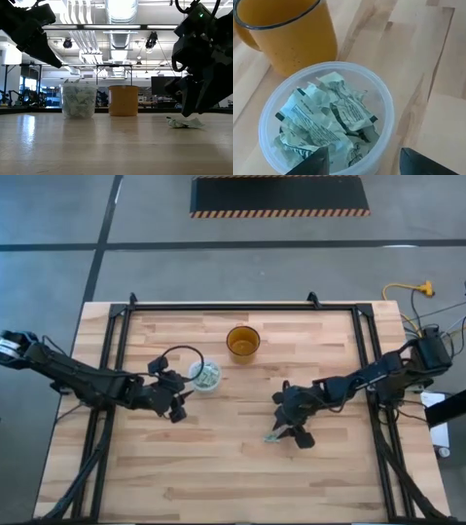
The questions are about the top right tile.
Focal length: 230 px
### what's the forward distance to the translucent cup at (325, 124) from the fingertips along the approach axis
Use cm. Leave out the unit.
5.9

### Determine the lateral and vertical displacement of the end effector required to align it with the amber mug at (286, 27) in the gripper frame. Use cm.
left: 7.0 and up: 6.2

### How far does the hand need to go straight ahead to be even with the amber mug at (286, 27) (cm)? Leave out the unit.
15.3

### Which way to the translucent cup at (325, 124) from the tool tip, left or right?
left

